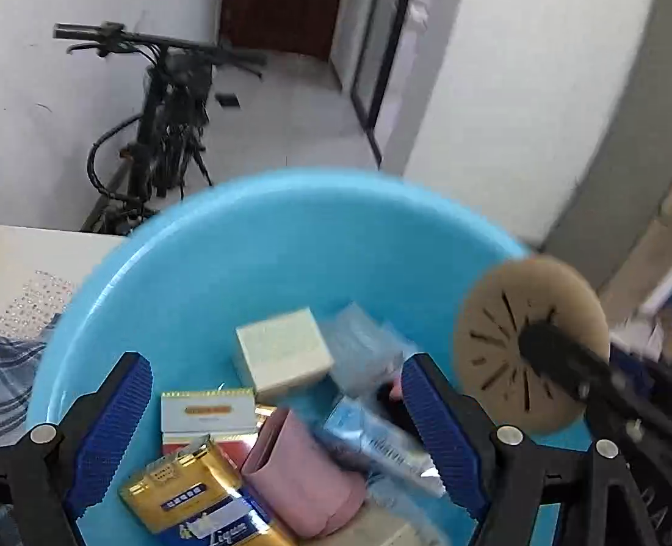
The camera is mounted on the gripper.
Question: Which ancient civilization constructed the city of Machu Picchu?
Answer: Machu Picchu was constructed by the Inca civilization.

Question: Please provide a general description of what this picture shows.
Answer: A robotic or hand-held gripper is positioned over a light blue basin holding assorted small items, with a bicycle and a tiled corridor visible in the background.

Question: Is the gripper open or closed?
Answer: The gripper is open.

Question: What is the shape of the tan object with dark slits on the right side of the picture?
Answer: Round, like a disc

Question: What is the depth value of pixel (x=235, y=11)?
Answer: About 111.3 inches

Question: Of pixel (x=281, y=143) and pixel (x=226, y=198), which lies nearer to the camera?
Answer: Pixel (x=226, y=198)

Question: What's the distance to the basin at pixel (x=215, y=259) from the camera position?
Answer: About 7.7 inches

